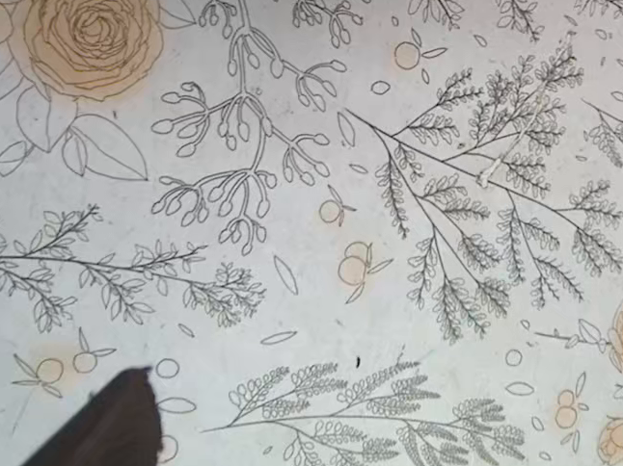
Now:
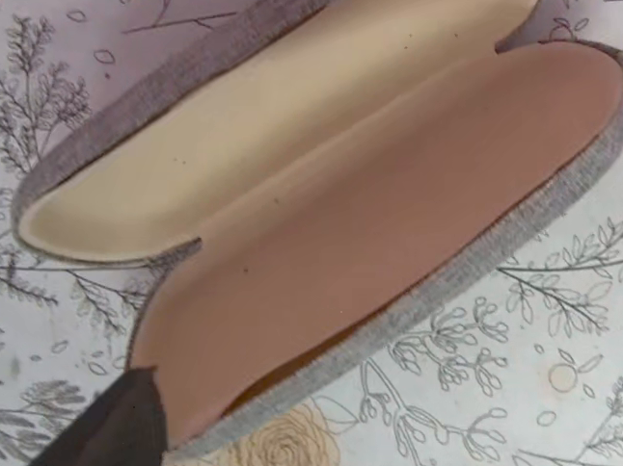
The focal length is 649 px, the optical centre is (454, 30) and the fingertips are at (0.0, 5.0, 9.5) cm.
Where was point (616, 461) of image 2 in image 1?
[428, 148]
